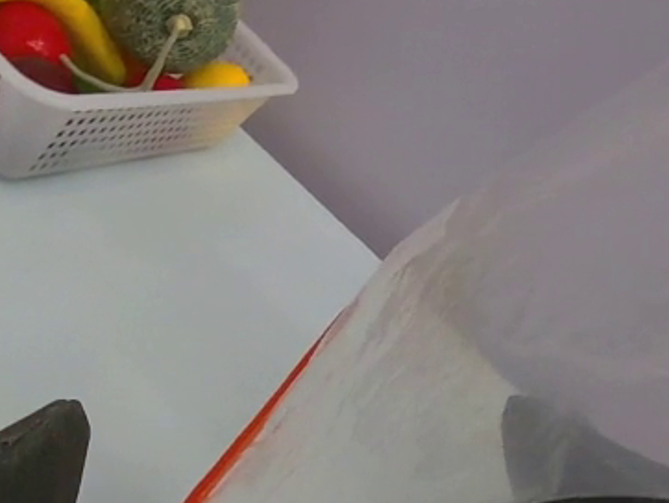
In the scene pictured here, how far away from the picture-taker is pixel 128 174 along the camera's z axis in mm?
635

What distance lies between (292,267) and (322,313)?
5.7 cm

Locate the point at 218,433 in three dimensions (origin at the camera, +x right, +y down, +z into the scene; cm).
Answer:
(-7.9, 12.2, 47.4)

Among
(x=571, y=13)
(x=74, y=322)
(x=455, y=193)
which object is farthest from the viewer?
(x=455, y=193)

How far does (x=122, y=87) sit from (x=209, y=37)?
0.094 meters

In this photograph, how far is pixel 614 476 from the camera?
0.098 meters

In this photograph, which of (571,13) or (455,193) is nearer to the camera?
(571,13)

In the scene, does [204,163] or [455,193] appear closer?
[204,163]

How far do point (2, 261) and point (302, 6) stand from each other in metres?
0.478

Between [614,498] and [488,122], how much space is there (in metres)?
0.699

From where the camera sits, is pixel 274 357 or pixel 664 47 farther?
pixel 664 47

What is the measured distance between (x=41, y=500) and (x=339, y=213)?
75.3cm

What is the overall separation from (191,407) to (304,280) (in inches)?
8.87

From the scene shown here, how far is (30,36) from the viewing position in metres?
0.568

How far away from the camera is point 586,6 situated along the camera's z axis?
2.303ft

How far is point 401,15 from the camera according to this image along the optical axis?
776mm

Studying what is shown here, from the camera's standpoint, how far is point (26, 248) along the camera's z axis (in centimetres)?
49.5

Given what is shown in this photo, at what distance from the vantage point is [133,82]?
0.658 metres

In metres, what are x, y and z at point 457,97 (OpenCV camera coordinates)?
(0.125, -0.160, 0.773)

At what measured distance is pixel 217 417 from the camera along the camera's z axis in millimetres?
484

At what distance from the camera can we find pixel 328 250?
0.748 metres

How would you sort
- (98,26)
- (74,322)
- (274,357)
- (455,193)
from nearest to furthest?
(74,322), (274,357), (98,26), (455,193)

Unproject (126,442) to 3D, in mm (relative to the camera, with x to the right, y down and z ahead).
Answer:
(-128, 116, 423)
